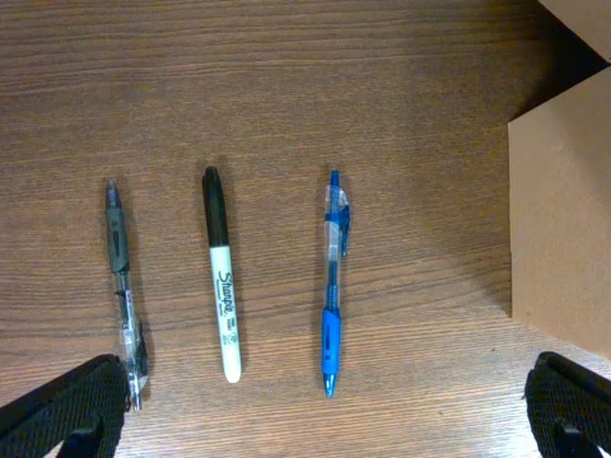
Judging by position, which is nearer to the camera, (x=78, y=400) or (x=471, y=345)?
(x=78, y=400)

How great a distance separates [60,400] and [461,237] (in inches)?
9.62

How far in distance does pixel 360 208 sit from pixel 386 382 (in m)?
0.116

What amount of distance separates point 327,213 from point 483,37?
0.160 m

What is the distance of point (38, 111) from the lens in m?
0.278

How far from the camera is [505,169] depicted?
27.0cm

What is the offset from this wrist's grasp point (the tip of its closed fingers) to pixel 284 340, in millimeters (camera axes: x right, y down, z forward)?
(-19, 38, 175)

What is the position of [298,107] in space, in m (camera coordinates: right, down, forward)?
(-0.004, -0.080, 0.274)

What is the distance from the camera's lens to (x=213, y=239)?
0.262m

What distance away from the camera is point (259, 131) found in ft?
0.899

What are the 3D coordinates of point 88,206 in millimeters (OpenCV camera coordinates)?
(-139, -14, 276)

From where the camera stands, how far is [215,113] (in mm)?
275

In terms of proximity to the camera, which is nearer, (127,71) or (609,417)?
(609,417)

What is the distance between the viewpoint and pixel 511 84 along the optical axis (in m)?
0.271

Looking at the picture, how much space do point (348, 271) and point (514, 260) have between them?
111 millimetres

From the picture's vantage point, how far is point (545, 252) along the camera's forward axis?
0.738 feet

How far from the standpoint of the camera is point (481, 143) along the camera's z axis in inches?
10.64

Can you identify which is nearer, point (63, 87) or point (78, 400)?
point (78, 400)

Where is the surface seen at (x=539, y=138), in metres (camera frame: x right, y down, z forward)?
(0.136, -0.053, 0.231)

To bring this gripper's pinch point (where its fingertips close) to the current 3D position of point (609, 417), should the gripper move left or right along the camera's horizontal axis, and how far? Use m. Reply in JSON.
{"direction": "right", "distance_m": 0.045}

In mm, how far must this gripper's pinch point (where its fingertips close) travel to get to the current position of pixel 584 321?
161

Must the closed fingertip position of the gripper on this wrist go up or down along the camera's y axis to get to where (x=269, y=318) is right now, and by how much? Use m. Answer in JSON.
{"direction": "down", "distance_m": 0.024}

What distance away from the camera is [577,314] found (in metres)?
0.196

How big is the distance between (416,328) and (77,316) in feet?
0.722

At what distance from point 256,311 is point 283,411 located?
68mm
